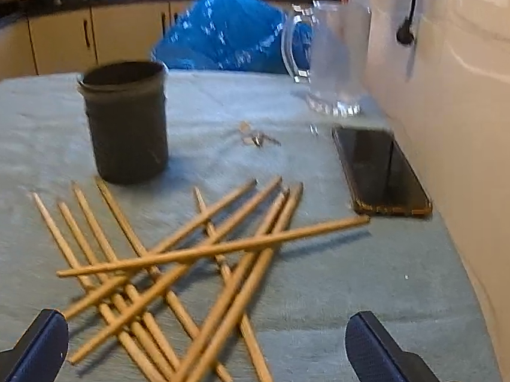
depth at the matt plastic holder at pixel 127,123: 305 millimeters
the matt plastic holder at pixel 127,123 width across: 72 millimeters
